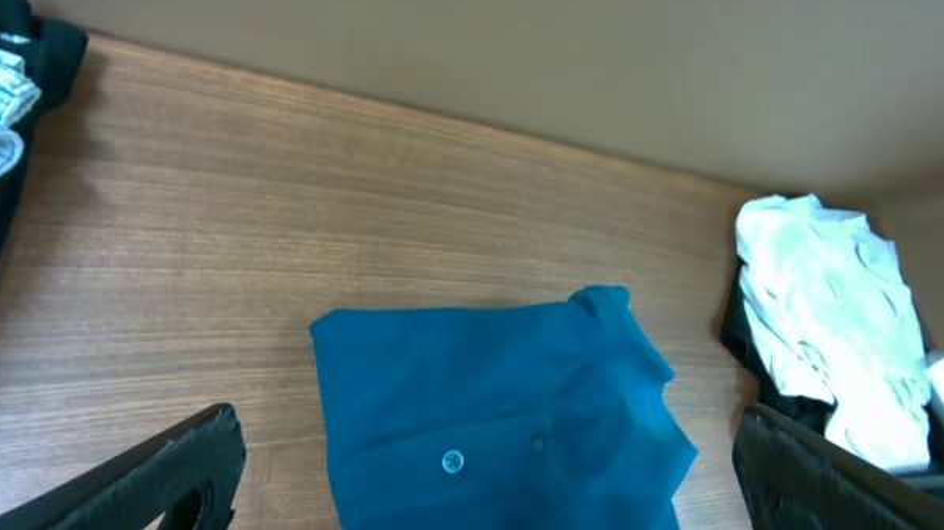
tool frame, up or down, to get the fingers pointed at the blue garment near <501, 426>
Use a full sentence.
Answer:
To aim directly at the blue garment near <501, 426>, the end effector must shift, in its own frame, down.
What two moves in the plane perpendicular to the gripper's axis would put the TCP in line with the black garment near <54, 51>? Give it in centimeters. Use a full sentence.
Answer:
The alignment correction needed for the black garment near <54, 51> in the gripper's own frame is 27.2 cm to the left and 4.5 cm up.
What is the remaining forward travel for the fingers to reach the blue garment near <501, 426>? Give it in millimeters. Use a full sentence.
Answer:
The approach depth from the fingertips to the blue garment near <501, 426> is about 199 mm.
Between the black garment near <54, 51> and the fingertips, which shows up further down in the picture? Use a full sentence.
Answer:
In the picture, the fingertips appear further down.
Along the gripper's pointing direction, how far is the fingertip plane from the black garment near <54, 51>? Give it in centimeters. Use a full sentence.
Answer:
The fingertips would draw level with the black garment near <54, 51> after a forward move of 26.4 cm.
